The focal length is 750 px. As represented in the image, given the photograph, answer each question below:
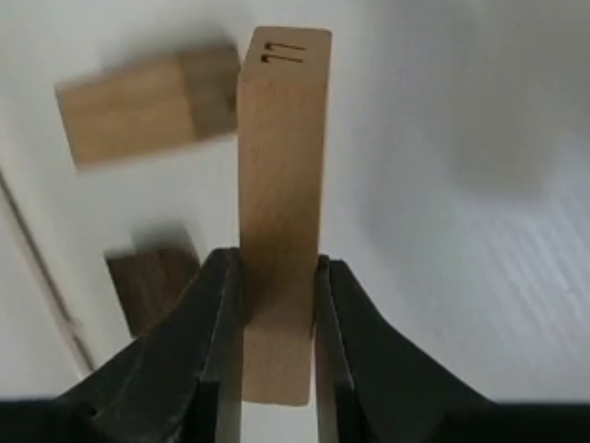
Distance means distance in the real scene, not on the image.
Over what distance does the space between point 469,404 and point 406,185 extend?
141 mm

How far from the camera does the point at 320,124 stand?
11.6cm

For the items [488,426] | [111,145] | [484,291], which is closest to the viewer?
[488,426]

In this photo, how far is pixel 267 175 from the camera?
0.122 metres

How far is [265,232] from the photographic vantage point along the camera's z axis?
129mm

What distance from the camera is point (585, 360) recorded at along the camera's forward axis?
20.0 centimetres

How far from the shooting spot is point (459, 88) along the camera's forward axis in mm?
198

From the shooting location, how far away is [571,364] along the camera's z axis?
0.202 metres

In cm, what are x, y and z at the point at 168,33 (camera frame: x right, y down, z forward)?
(-4.3, -6.4, 25.1)

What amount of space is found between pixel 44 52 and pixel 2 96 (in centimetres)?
3.6

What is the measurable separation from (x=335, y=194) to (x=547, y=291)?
68mm

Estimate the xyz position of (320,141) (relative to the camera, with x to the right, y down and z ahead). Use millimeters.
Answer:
(4, -13, 118)

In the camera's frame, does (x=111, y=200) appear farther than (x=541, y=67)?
Yes

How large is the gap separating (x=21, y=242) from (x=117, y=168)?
7.0cm

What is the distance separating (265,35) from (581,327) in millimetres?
123

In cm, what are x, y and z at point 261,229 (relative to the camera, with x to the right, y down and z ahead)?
(-0.6, 0.1, 12.8)

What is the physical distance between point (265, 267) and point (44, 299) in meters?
0.216

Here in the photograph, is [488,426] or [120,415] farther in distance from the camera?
[120,415]

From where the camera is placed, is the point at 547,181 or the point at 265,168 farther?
the point at 547,181

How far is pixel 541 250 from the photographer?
0.650 ft

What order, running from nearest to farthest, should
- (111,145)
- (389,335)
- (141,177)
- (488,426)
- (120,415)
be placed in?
1. (488,426)
2. (120,415)
3. (389,335)
4. (111,145)
5. (141,177)

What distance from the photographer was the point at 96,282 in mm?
309

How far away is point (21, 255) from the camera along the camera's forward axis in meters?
0.322
